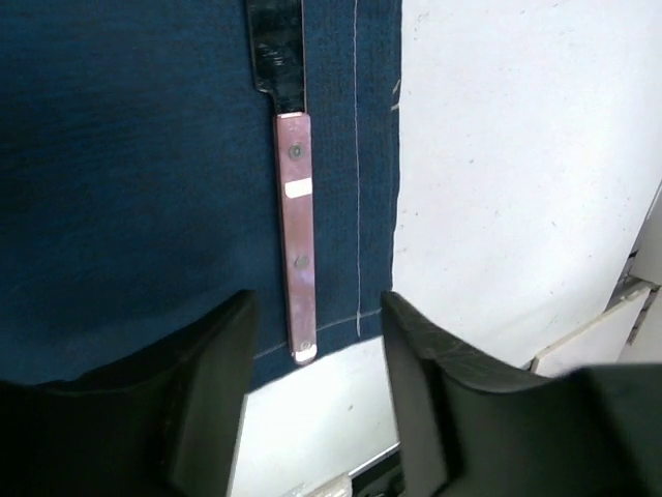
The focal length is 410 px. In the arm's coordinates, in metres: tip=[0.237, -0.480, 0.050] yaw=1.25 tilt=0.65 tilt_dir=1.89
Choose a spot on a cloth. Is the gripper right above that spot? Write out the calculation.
Cloth: at (139, 201)
Where the gripper would land: (291, 270)
Error right in the image ≈ -0.048 m
Error up in the image ≈ 0.041 m
Image right, in the arm's axes = (cos(yaw), sin(yaw)) = (cos(1.25), sin(1.25)) = (0.315, 0.949)
Image up, in the arm's axes = (-sin(yaw), cos(yaw)) = (-0.949, 0.315)
Move = error right · image right + error up · image up = -0.048 · (0.315, 0.949) + 0.041 · (-0.949, 0.315) = (-0.054, -0.033) m
Target = tip + move = (0.237, -0.480) + (-0.054, -0.033) = (0.183, -0.513) m
Length of the move = √((-0.054)² + (-0.033)²) = 0.063 m
Lined up (within 0.02 m)? 0.063 ≥ 0.02, so no
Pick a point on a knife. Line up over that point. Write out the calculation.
Knife: at (274, 20)
Where the gripper would land: (291, 270)
Error right in the image ≈ 0.000 m
Error up in the image ≈ 0.089 m
Image right, in the arm's axes = (cos(yaw), sin(yaw)) = (cos(1.25), sin(1.25)) = (0.315, 0.949)
Image up, in the arm's axes = (-sin(yaw), cos(yaw)) = (-0.949, 0.315)
Move = error right · image right + error up · image up = 0.000 · (0.315, 0.949) + 0.089 · (-0.949, 0.315) = (-0.084, 0.028) m
Target = tip + move = (0.237, -0.480) + (-0.084, 0.028) = (0.153, -0.452) m
Length of the move = √((-0.084)² + 0.028²) = 0.089 m
Lined up before the move (within 0.02 m)? 0.089 ≥ 0.02, so no
